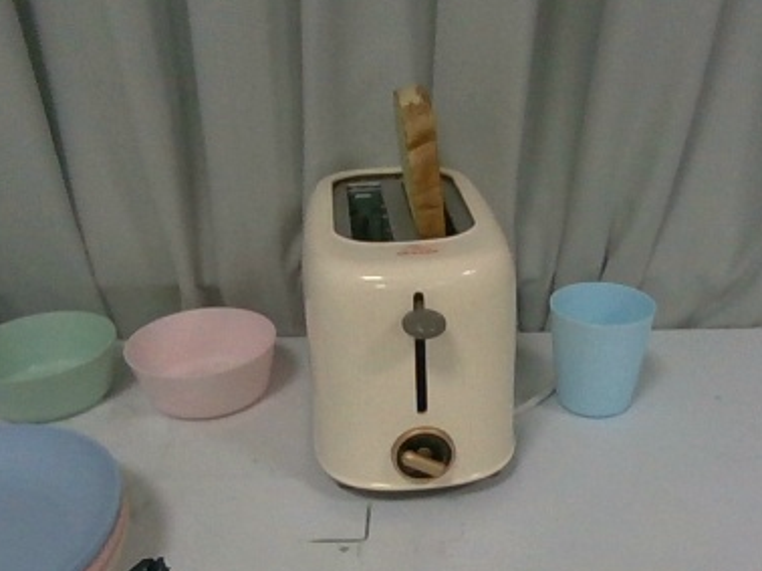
[request] Can you estimate how long the toaster is, in mm?
[reply] 183
